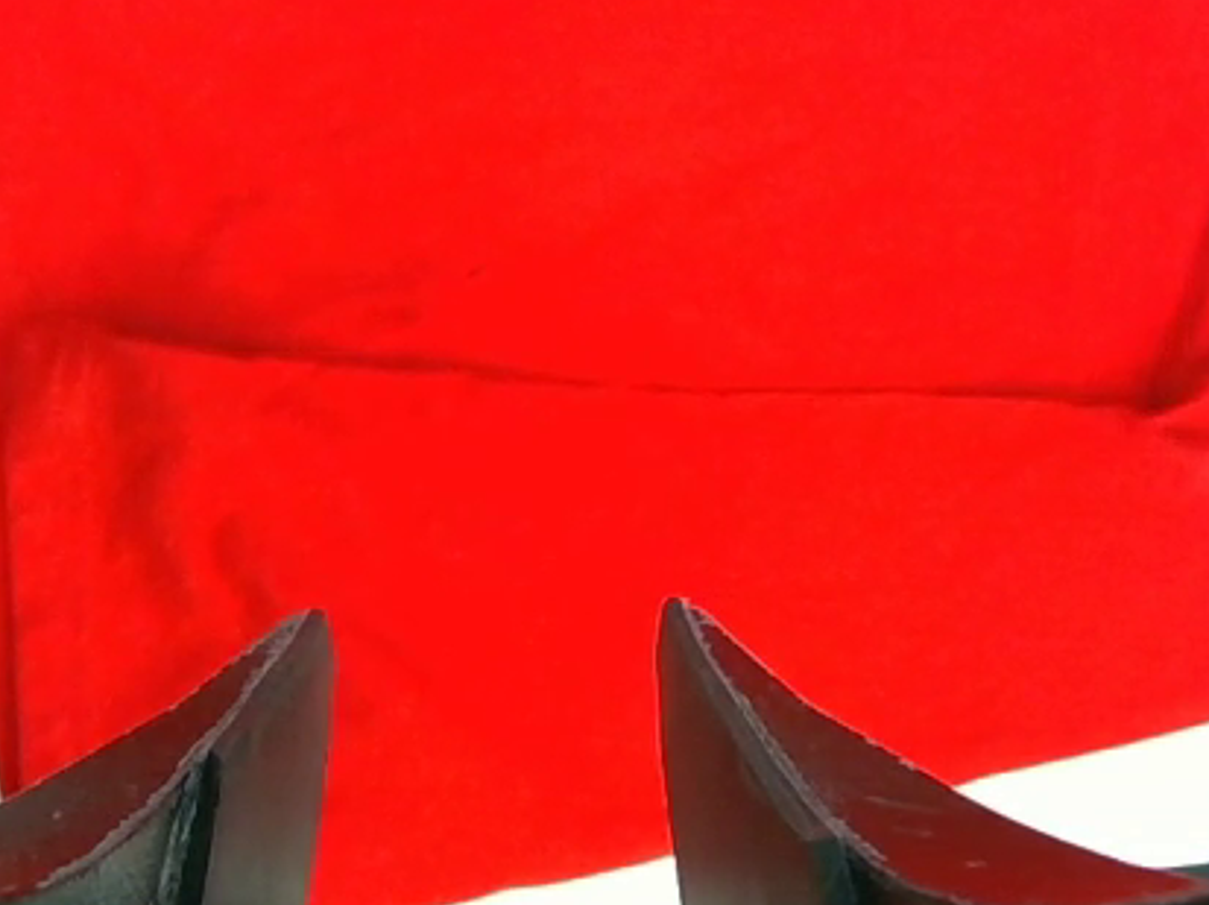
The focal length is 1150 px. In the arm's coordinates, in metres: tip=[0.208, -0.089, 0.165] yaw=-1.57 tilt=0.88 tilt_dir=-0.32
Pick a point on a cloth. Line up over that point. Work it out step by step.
Cloth: pixel (481, 221)
Going straight down, the gripper lands at: (278, 535)
Error right in the picture ≈ 0.055 m
Error up in the picture ≈ 0.083 m
Picture right, in the arm's axes = (cos(yaw), sin(yaw)) = (cos(-1.57), sin(-1.57)) = (0.001, -1.000)
Picture up, in the arm's axes = (-sin(yaw), cos(yaw)) = (1.000, 0.001)
Move = error right · picture right + error up · picture up = 0.055 · (0.001, -1.000) + 0.083 · (1.000, 0.001) = (0.083, -0.055) m
Target = tip + move = (0.208, -0.089) + (0.083, -0.055) = (0.291, -0.144) m
Distance to move = √(0.083² + (-0.055)²) = 0.100 m
Lined up before moving (within 0.02 m)? 0.100 ≥ 0.02, so no
